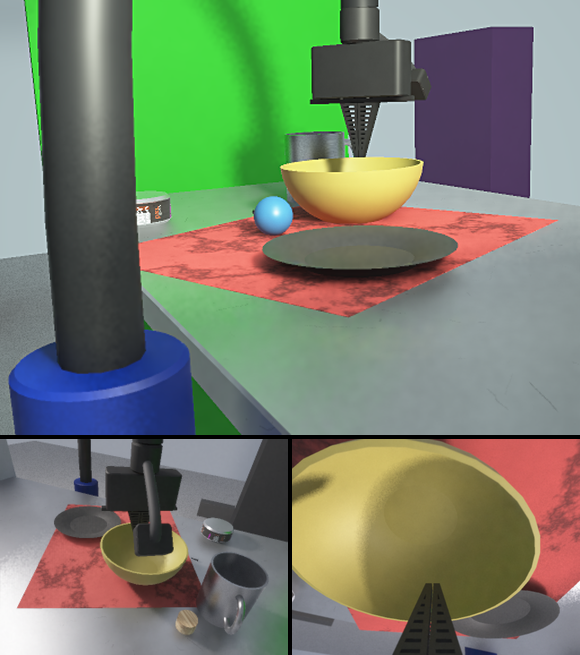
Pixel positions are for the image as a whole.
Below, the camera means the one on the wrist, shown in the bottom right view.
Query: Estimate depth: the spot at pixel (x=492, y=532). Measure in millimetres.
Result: 161
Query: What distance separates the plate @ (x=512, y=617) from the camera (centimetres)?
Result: 32
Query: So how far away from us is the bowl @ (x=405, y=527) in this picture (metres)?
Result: 0.19
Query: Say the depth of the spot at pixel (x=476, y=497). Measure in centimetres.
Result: 15
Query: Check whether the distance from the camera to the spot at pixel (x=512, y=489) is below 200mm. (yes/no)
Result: Yes
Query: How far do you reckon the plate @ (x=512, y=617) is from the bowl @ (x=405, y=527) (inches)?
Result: 10
